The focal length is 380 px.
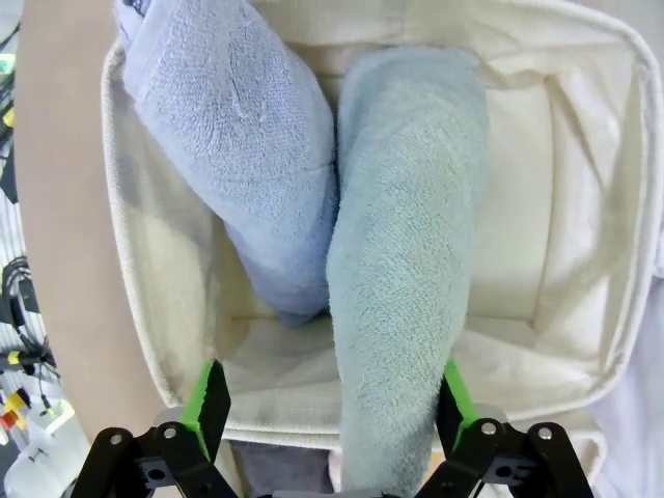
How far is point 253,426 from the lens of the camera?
193 mm

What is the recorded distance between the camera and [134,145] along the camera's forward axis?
0.531 ft

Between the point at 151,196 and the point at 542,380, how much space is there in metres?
0.246

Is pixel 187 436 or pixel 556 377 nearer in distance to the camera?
pixel 187 436

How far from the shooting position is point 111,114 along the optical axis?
14.6 centimetres

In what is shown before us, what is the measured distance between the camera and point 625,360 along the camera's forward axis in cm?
17.3

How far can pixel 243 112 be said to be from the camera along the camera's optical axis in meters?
0.136

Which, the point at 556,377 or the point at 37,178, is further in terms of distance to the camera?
the point at 37,178

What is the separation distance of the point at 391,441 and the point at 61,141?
38.8 centimetres

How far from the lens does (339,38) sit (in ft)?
0.603

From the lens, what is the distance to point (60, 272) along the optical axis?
1.118 feet

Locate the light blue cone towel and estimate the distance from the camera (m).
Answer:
(244,145), 0.144 m

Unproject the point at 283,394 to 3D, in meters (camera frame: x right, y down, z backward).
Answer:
(-0.028, 0.080, -0.210)

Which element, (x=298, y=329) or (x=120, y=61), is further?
(x=298, y=329)

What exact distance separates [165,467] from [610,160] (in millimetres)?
278

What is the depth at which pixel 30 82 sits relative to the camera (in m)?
0.281

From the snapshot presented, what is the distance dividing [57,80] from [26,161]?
99mm

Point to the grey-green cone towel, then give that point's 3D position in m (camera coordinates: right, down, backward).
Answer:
(404, 259), at (0.025, 0.001, -0.128)

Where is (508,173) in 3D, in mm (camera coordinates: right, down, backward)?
(130, -62, -251)
